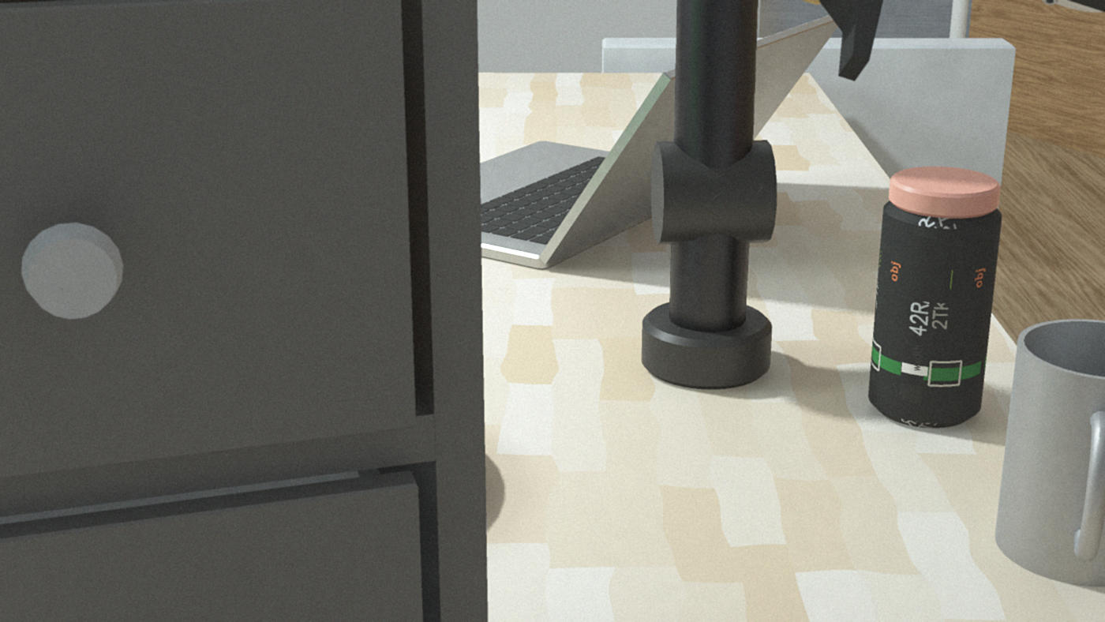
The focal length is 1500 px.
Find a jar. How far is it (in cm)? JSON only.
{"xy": [934, 295], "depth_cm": 89.8}
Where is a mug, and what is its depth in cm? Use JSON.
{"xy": [1056, 454], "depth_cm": 74.3}
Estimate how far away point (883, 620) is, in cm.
72.9
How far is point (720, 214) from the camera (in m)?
0.95
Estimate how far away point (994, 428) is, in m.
0.93
